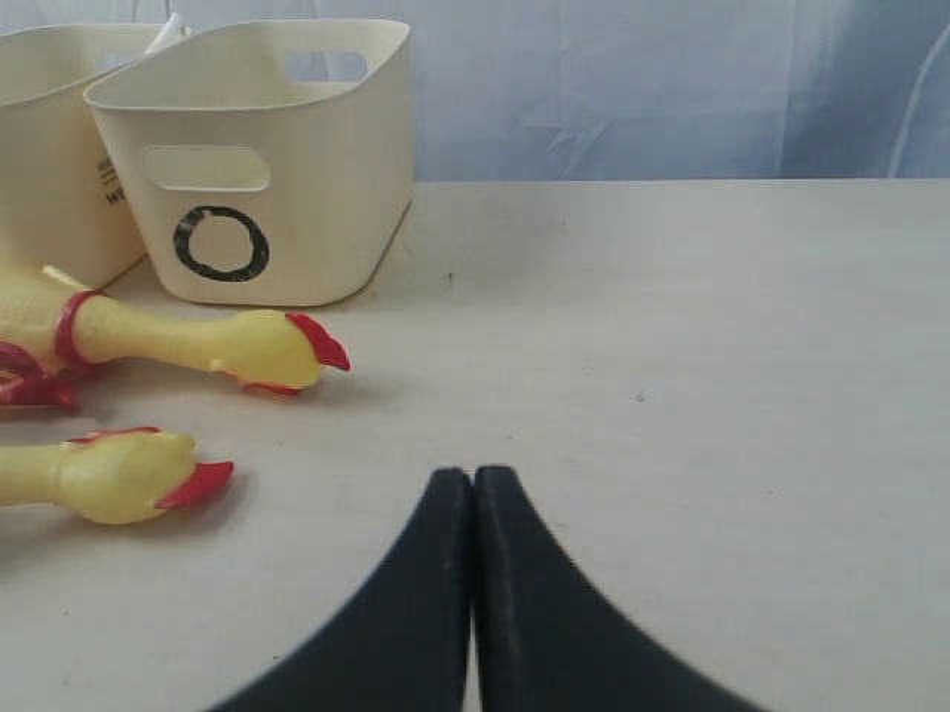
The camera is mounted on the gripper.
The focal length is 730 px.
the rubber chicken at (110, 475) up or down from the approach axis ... down
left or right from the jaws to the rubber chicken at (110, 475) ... left
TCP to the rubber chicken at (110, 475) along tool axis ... 19.6 cm
